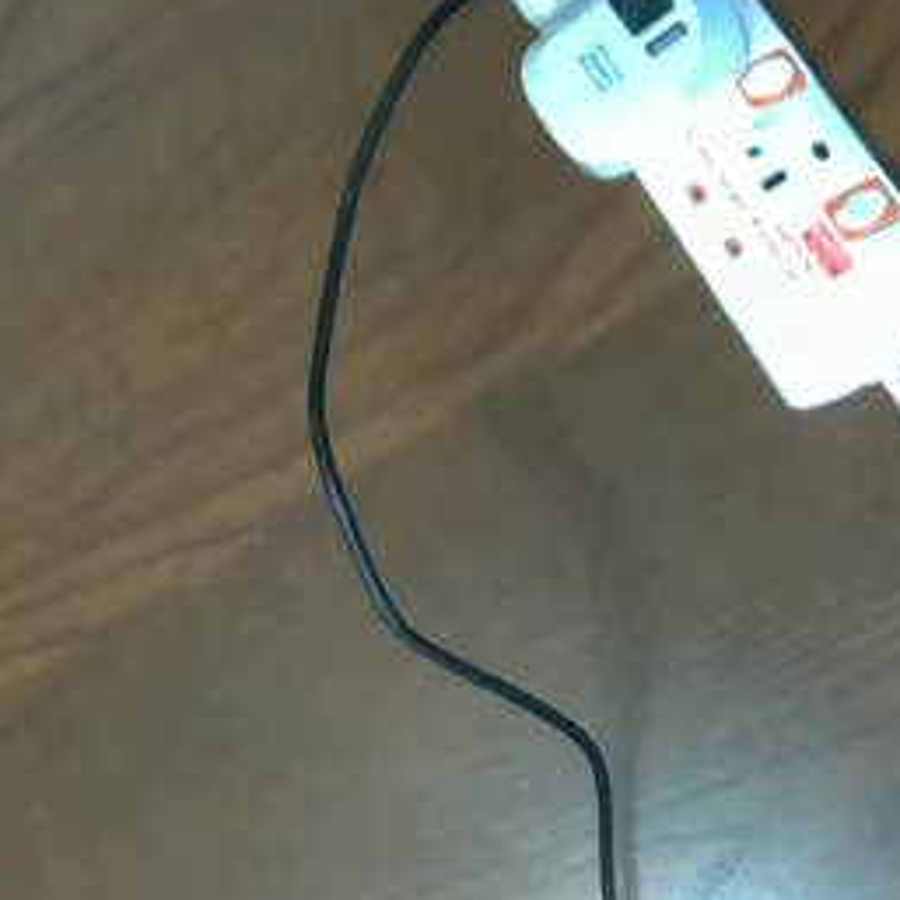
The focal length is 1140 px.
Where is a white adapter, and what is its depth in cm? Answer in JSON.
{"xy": [677, 92], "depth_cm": 36.3}
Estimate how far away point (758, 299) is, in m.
0.380
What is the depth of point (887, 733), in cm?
38.0
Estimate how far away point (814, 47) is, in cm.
40.2
